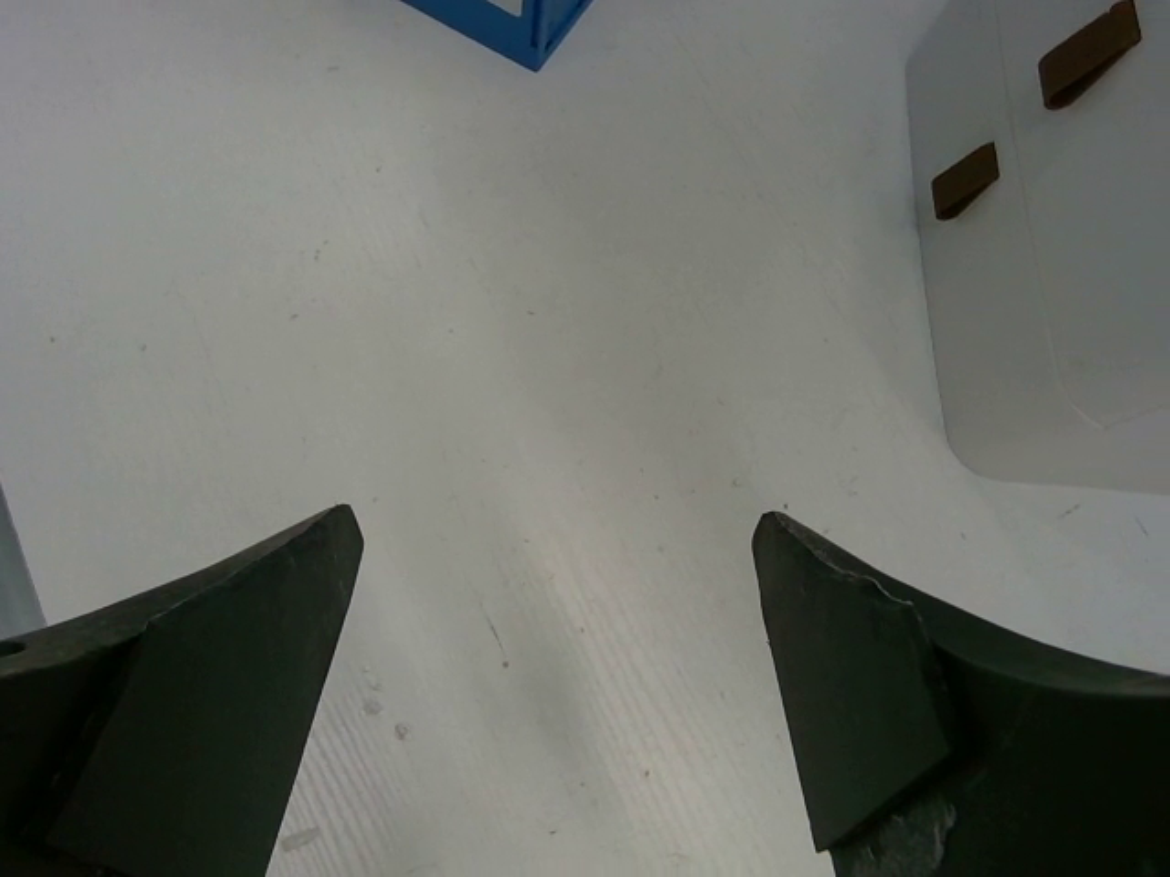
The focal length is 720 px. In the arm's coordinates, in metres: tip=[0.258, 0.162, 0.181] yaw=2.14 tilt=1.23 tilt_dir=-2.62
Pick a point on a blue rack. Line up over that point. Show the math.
Blue rack: at (531, 35)
Where the gripper would land: (514, 618)
Gap right in the image ≈ -0.007 m, after correcting for the viewing angle (in raw pixels, the point is right of the landing spot)
Gap up in the image ≈ 0.292 m
Image right, in the arm's axes = (cos(yaw), sin(yaw)) = (cos(2.14), sin(2.14)) = (-0.539, 0.842)
Image up, in the arm's axes = (-sin(yaw), cos(yaw)) = (-0.842, -0.539)
Move = gap right × image right + gap up × image up = -0.007 × (-0.539, 0.842) + 0.292 × (-0.842, -0.539) = (-0.242, -0.163) m
Target = tip + move = (0.258, 0.162) + (-0.242, -0.163) = (0.016, -0.001) m
Length of the move = √((-0.242)² + (-0.163)²) = 0.292 m
Lined up already (within 0.02 m)? 0.292 ≥ 0.02, so no
